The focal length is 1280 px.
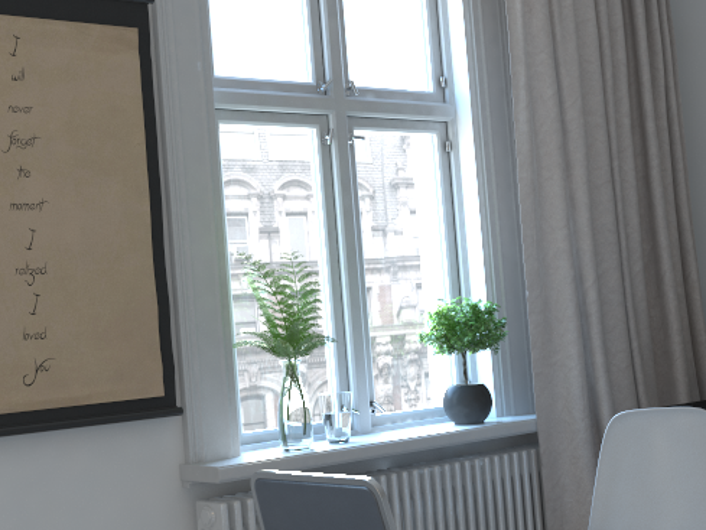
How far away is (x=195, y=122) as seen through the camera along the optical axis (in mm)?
3537

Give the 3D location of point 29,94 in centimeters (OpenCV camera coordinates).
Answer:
(-81, -43, 319)

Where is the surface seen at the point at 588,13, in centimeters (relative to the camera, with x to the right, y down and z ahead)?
(78, -84, 432)

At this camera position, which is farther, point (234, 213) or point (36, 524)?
point (234, 213)

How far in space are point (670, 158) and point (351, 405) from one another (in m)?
1.59

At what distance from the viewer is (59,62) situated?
10.7 feet

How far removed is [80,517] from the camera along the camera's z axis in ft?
10.6

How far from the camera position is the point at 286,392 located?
358 centimetres

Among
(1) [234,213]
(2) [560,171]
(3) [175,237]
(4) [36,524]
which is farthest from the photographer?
(2) [560,171]

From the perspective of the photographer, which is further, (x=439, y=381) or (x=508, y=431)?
(x=439, y=381)

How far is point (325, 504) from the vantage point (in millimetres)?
2551

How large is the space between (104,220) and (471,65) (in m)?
1.55

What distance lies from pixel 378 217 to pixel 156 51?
100 cm

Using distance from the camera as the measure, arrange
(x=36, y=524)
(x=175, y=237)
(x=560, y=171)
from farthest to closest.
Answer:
(x=560, y=171), (x=175, y=237), (x=36, y=524)

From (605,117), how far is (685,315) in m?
0.76

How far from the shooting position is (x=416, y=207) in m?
4.26

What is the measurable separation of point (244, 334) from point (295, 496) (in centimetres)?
119

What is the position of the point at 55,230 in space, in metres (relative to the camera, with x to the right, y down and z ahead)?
(-0.75, -0.09, 3.20)

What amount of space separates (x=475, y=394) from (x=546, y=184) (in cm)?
72

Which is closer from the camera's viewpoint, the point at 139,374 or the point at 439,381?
the point at 139,374

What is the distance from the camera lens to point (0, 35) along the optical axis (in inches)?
124

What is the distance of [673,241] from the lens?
4.52 metres

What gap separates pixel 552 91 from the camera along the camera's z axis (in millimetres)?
4165
